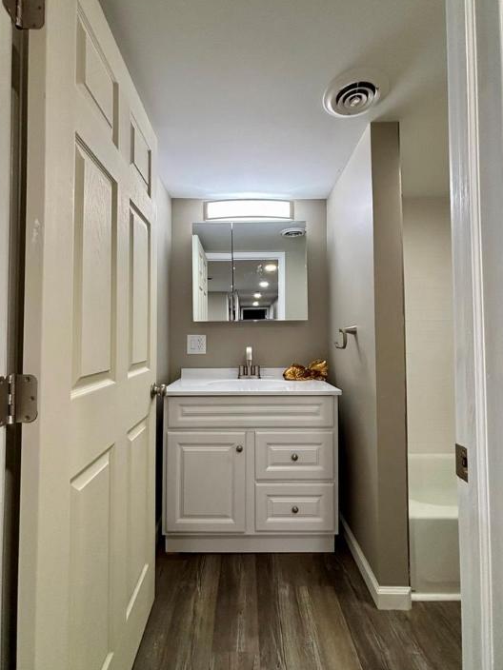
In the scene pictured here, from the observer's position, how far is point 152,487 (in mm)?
1365

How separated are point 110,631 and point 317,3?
187cm

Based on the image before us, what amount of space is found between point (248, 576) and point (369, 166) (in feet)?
6.48

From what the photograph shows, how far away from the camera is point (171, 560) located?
5.73 ft

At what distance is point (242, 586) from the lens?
5.13ft

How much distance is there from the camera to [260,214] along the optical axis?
7.66 feet

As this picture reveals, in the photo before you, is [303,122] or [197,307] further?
[197,307]

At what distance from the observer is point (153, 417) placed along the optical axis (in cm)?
138

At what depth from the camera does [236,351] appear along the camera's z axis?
7.94 ft

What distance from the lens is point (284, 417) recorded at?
1799 millimetres

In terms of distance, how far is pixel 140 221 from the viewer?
3.97ft

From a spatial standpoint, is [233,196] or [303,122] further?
[233,196]

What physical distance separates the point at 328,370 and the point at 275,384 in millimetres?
473

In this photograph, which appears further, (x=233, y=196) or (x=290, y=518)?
(x=233, y=196)

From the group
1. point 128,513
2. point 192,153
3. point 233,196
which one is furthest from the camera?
point 233,196

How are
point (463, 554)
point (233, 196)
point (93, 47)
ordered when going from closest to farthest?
point (463, 554), point (93, 47), point (233, 196)

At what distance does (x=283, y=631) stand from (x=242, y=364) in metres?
1.42

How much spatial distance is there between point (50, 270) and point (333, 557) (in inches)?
74.2

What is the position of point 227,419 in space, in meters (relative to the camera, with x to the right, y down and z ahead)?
(-0.13, 0.44, 1.79)

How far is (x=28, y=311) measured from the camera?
0.61 metres

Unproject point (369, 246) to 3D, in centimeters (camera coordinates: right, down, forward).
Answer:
(54, -41, 156)

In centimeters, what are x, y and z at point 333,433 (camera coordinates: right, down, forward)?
(43, 51, 181)

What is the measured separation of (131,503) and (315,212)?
2.10 m
